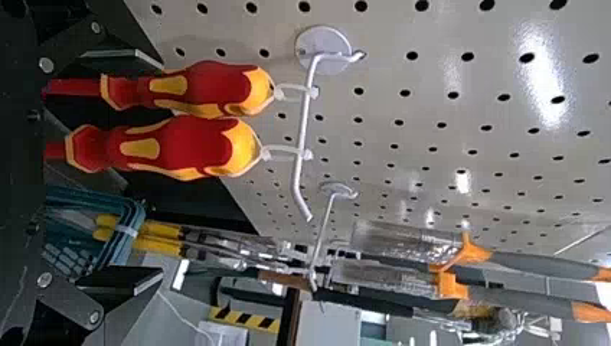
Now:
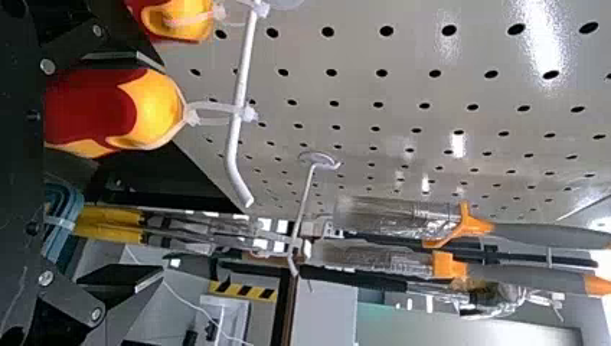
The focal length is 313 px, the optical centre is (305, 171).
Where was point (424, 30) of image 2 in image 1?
[434, 94]
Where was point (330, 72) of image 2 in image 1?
[357, 120]
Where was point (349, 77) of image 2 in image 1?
[372, 124]
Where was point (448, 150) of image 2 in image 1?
[452, 186]
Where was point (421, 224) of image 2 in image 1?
[427, 248]
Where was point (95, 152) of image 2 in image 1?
[190, 176]
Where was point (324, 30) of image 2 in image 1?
[356, 90]
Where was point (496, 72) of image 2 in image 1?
[490, 127]
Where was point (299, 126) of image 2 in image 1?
[325, 160]
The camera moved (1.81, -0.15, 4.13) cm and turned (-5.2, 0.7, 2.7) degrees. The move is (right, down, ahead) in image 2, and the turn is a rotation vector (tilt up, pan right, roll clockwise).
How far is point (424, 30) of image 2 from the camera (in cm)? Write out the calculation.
Same point in image 1: (434, 94)
Lens distortion: small
Without the rotation = (434, 94) rotated by (5.2, -0.7, -2.7) degrees = (429, 57)
Shift in y = 57 - 30 = 27 px
Pixels from centre = 57 - 171 = -114 px
Depth = (focal length · move down - pixels from centre · move ahead) / shift = (313 · (-0.15) - (-114) · 4.13) / 27 = (-46.95 - (-470.82)) / 27 = 423.87 / 27 = 15.7 cm
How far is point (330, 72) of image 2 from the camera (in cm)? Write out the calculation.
Same point in image 1: (357, 120)
Lens distortion: small
Without the rotation = (357, 120) rotated by (5.2, -0.7, -2.7) degrees = (351, 88)
Shift in x = 351 - 330 = 21 px
Pixels from centre = 351 - 305 = 46 px
Depth = (focal length · move right - pixels from centre · move ahead) / shift = (313 · 1.81 - 46 · 4.13) / 21 = (566.53 - 189.98) / 21 = 376.55 / 21 = 17.9 cm
